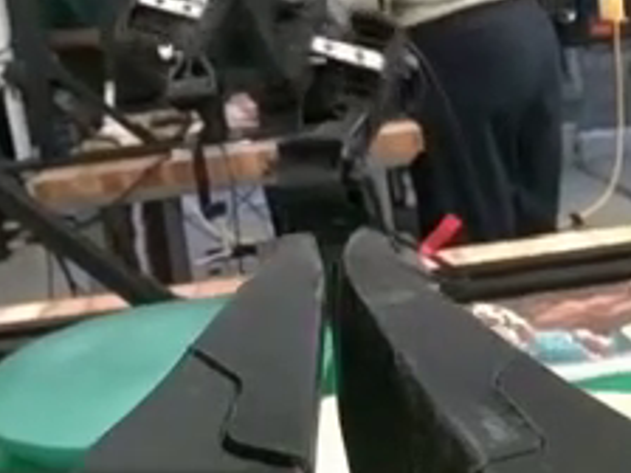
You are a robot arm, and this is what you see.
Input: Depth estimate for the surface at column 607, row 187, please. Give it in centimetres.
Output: I'd estimate 396.9 centimetres.
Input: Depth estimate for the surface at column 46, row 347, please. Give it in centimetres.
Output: I'd estimate 66.7 centimetres.
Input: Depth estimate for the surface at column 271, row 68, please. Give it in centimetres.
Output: I'd estimate 56.9 centimetres.
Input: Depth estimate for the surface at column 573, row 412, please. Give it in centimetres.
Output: I'd estimate 6.7 centimetres.
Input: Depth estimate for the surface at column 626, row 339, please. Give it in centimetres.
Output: I'd estimate 65.2 centimetres.
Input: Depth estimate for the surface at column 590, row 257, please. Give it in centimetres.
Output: I'd estimate 80.8 centimetres.
